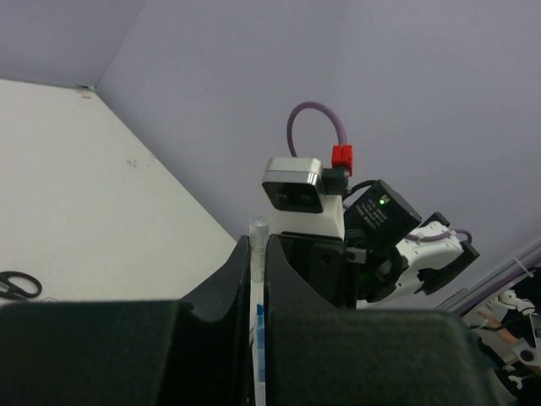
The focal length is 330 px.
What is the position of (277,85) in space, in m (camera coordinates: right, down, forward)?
(0.004, -0.276, 0.759)

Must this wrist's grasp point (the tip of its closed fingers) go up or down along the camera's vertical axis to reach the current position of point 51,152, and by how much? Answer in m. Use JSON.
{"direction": "up", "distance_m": 0.122}

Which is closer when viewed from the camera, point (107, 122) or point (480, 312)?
point (480, 312)

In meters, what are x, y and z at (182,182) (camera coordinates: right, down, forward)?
(-0.250, -0.062, 0.879)

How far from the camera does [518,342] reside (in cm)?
71.0

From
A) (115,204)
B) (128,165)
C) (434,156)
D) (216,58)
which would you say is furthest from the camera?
(216,58)

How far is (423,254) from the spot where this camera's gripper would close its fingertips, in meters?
0.353

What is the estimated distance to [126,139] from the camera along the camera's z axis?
0.807 metres

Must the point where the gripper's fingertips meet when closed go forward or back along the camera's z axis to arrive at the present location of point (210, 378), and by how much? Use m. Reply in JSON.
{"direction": "back", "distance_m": 0.090}

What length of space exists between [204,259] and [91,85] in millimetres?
601

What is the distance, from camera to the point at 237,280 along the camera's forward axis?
0.321ft

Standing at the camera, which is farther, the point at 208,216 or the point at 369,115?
the point at 208,216

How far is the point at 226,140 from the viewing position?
82.2 centimetres

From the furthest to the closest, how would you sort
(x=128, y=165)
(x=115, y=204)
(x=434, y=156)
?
1. (x=128, y=165)
2. (x=434, y=156)
3. (x=115, y=204)

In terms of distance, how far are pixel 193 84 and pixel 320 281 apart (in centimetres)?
72.7

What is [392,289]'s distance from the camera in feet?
1.203

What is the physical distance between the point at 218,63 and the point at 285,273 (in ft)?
2.601

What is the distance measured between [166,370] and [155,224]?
0.662 meters

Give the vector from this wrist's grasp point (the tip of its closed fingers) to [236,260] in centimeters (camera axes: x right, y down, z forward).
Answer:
(-0.6, -0.5, -3.3)

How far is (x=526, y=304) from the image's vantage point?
651 mm

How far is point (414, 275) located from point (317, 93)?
43.9cm

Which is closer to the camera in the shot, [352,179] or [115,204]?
[115,204]

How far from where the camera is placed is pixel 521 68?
0.612 meters

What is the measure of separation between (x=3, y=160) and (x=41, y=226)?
0.450 feet

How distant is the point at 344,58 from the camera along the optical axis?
0.704m

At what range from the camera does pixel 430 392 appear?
0.029 meters

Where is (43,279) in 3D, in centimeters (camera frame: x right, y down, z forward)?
(-30.4, 9.7, 42.7)
